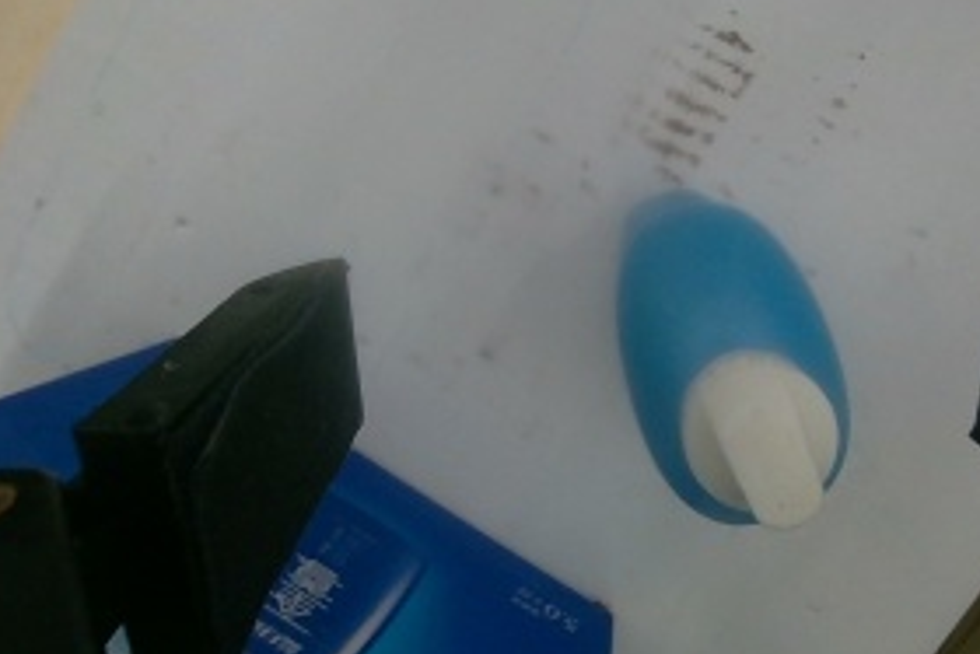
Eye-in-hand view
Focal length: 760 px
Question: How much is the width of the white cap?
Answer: My estimate is 3.3 centimetres.

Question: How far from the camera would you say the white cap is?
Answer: Somewhere near 15.6 centimetres.

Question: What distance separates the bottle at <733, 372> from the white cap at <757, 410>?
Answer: Close to 1.1 centimetres.

